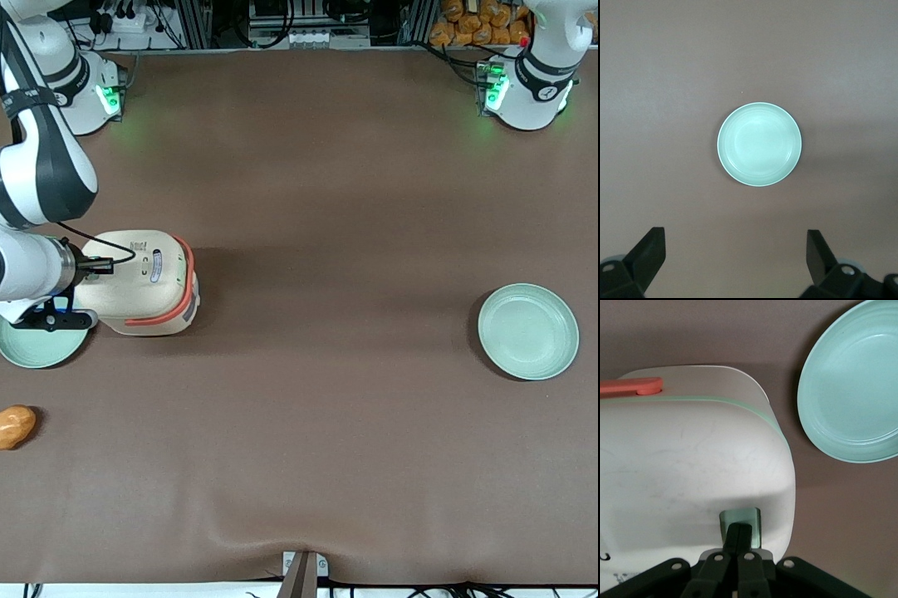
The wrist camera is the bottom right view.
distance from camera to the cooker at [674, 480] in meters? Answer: The camera is 0.135m from the cooker at [674, 480].
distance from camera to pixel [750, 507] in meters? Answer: The camera is 0.146m from pixel [750, 507].
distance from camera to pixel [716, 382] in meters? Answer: The camera is 0.189m from pixel [716, 382].
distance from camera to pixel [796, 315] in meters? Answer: The camera is 0.256m from pixel [796, 315].
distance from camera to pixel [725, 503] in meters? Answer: The camera is 0.144m from pixel [725, 503].
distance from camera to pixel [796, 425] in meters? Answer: The camera is 0.320m from pixel [796, 425].
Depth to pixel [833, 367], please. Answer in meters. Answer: 0.278m or so.
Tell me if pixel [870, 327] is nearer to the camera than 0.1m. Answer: No.
